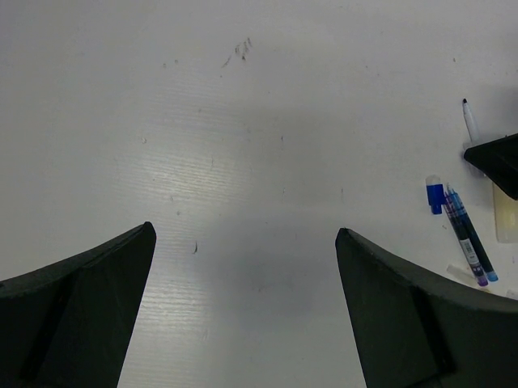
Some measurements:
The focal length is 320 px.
### Moving the small blue cap at (434, 186) away from the photo's centre by pulling: which side is the puller on, right or left?
right

### Would panning the wrist camera slightly left bring the small blue cap at (434, 186) nearer the image centre?
no

